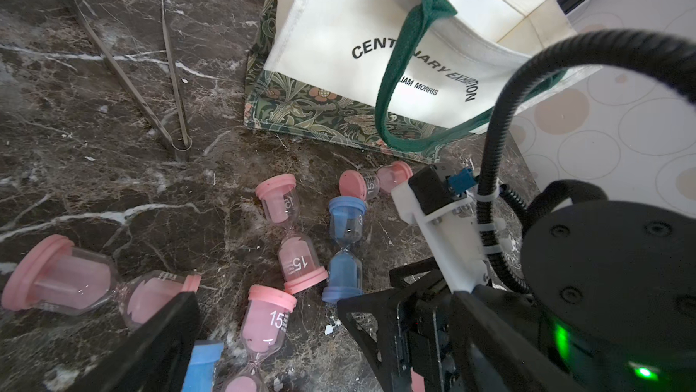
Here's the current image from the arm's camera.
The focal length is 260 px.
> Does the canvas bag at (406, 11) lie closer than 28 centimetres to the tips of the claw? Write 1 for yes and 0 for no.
1
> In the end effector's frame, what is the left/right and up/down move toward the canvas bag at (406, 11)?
6.5 centimetres to the right and 9.2 centimetres up
